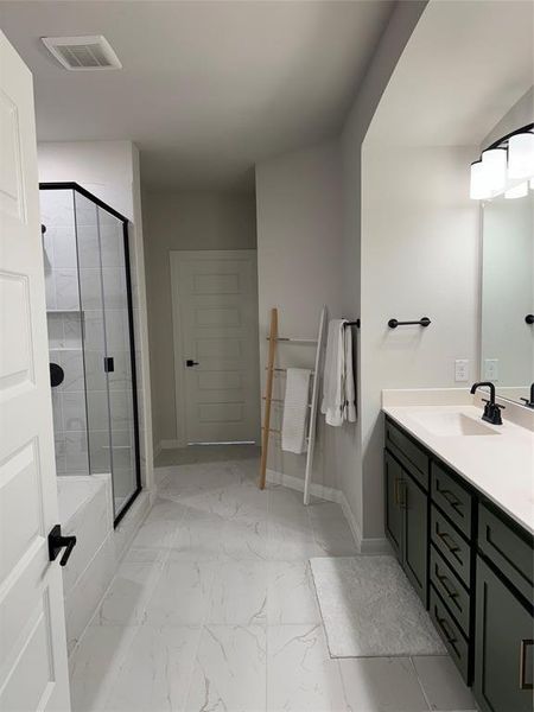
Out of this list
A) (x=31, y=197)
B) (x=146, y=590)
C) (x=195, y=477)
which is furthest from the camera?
(x=195, y=477)

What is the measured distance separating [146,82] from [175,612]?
8.76ft

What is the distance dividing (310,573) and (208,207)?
366 cm

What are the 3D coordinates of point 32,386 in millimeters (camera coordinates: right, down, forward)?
(-552, 71, 1076)

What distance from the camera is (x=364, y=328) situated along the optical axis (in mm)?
2590

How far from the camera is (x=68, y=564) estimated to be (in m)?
1.94

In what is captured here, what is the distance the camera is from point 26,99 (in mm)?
1095

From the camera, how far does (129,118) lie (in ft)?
9.16

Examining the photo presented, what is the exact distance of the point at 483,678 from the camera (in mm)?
1445

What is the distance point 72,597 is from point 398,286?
7.22ft

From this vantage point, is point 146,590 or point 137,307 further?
point 137,307

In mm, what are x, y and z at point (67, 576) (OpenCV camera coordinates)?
(-842, 926, 1924)

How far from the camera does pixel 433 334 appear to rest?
2.57 meters

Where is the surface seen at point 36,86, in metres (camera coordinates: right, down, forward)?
(-1.20, -1.40, 2.37)

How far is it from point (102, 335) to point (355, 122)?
1976 mm

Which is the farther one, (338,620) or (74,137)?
(74,137)

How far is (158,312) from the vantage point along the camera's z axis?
15.9 ft

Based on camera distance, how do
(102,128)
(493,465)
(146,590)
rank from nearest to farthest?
(493,465), (146,590), (102,128)

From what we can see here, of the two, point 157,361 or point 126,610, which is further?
point 157,361

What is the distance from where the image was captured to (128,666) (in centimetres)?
186

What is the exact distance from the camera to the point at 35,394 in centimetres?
108

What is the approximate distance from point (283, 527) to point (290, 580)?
61 centimetres

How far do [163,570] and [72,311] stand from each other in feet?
5.36
